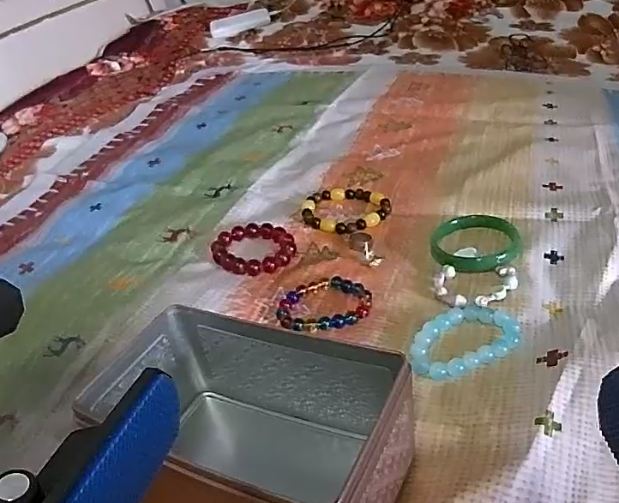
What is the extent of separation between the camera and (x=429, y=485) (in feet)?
0.788

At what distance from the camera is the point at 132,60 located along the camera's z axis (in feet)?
3.473

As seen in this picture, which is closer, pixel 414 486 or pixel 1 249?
pixel 414 486

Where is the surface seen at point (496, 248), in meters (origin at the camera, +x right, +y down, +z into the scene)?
(0.149, -0.002, 0.404)

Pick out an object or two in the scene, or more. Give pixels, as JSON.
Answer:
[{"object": "pearl bracelet", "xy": [474, 284]}]

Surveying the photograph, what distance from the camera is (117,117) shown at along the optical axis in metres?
0.808

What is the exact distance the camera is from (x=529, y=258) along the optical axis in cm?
38.4

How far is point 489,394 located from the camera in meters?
0.285

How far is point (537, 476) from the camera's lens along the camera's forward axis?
22.7 cm

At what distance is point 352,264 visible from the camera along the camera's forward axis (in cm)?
41.7

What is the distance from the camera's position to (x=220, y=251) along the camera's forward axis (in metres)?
0.448

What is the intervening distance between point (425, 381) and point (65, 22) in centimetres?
118.9

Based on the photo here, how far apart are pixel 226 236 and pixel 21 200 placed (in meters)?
0.337

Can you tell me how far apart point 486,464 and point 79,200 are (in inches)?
20.41

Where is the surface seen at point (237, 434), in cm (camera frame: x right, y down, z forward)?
(-4.3, 10.4, 28.8)

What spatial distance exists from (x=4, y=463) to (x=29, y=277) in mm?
221

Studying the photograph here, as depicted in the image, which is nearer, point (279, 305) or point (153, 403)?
point (153, 403)
